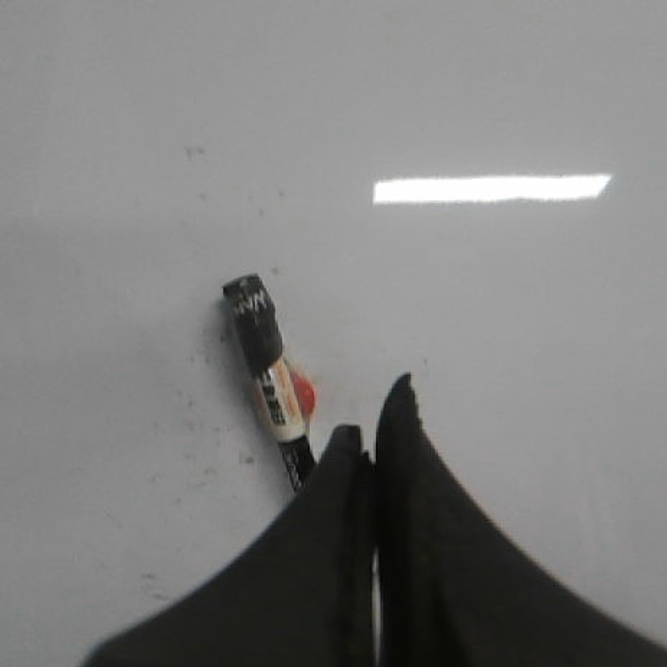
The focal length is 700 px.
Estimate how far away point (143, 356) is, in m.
0.35
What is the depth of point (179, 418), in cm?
35.9
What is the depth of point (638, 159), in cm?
35.5
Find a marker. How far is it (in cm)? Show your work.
Position in the image: (251, 303)
Edges: (255, 388), (297, 373)
Size in the image = √((297 − 255)² + (388 − 373)²) = 45 px
Actual size ≈ 2.1 cm
Distance = focal length × actual size ÷ size in the image = 700 × 2.1 ÷ 45 = 32.7 cm
